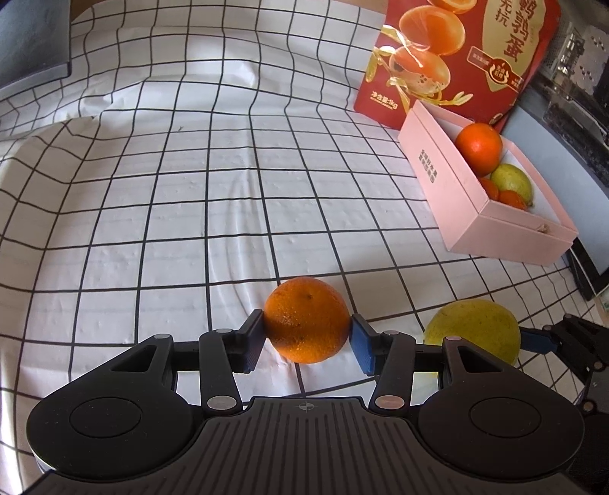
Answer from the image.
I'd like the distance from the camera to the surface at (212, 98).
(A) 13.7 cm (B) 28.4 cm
B

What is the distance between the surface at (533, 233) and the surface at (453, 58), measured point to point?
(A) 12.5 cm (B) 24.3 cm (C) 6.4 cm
B

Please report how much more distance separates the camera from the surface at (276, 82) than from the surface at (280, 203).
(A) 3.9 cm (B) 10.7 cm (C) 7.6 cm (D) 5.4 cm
C

